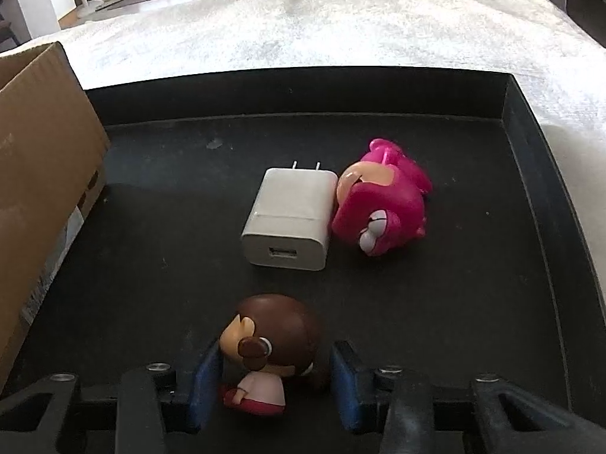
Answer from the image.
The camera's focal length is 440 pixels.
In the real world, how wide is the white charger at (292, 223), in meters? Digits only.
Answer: 0.034
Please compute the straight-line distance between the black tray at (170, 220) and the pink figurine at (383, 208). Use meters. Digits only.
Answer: 0.112
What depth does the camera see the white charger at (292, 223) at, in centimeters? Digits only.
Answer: 18.6
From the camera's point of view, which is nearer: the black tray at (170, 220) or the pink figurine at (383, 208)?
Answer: pink figurine
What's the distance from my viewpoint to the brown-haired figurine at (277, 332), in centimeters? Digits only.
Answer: 12.5
